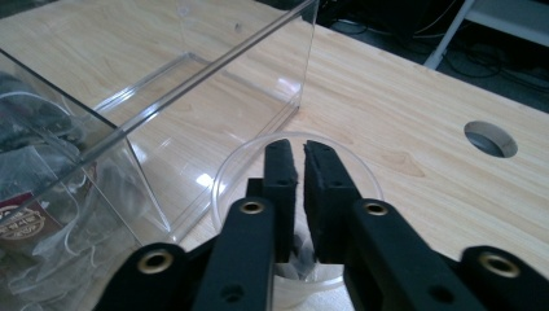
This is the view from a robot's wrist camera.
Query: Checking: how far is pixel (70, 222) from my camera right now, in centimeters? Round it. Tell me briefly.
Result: In this image, the depth of pixel (70, 222) is roughly 12 centimeters.
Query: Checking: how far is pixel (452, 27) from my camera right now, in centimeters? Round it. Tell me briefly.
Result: In this image, the depth of pixel (452, 27) is roughly 143 centimeters.
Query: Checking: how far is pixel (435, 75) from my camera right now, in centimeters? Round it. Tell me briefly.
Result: In this image, the depth of pixel (435, 75) is roughly 34 centimeters.
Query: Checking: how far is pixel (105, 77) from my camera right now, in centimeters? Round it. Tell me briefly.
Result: In this image, the depth of pixel (105, 77) is roughly 29 centimeters.
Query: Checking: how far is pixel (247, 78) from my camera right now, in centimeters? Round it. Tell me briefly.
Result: In this image, the depth of pixel (247, 78) is roughly 17 centimeters.
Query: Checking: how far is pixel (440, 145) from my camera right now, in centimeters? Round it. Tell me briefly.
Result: In this image, the depth of pixel (440, 145) is roughly 27 centimeters.
